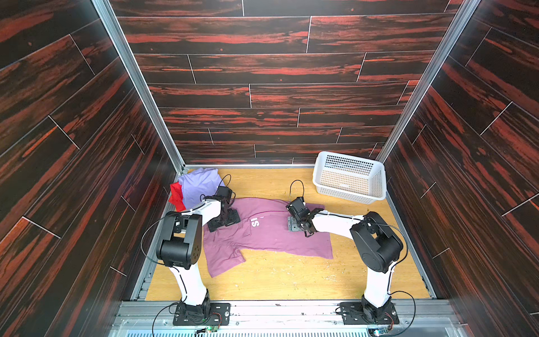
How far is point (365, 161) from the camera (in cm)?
112.2
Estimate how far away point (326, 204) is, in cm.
105.5
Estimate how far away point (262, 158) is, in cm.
122.2
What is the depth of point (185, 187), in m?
1.04
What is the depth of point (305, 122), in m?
1.01
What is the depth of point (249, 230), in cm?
95.0
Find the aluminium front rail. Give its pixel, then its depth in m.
(255, 318), 0.751 m
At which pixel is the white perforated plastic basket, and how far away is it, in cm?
(354, 179), 115.9 cm
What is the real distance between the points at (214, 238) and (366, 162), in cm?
88.1
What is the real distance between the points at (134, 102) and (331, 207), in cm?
100.7
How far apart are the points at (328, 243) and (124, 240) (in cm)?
83.9
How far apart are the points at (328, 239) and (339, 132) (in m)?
0.55
